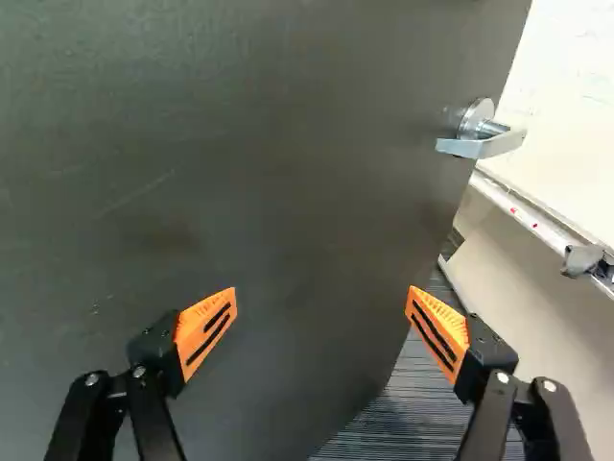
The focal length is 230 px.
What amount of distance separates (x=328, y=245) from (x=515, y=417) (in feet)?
0.815

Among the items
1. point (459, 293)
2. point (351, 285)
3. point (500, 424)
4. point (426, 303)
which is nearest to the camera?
point (500, 424)

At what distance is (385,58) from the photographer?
23.2 cm

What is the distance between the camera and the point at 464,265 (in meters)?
1.382

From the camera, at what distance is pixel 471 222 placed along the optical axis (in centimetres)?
160.0

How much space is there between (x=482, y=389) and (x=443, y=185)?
40.2cm

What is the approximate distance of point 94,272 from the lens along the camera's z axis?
0.182m

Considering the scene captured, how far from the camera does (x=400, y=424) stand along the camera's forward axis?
2.909 feet

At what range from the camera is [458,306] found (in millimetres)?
1315

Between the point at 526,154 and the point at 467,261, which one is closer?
the point at 526,154

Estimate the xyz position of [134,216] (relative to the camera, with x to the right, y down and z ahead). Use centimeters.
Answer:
(-14.2, -1.9, 17.9)

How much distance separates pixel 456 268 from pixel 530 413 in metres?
1.575

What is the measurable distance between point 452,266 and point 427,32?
4.974 feet

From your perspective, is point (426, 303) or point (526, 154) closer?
point (426, 303)

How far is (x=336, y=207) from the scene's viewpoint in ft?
0.979

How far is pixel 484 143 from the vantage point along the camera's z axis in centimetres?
29.4

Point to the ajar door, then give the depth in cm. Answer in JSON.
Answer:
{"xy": [241, 193], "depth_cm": 22.0}

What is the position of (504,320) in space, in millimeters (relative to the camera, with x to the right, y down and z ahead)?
(877, 372, 1046)
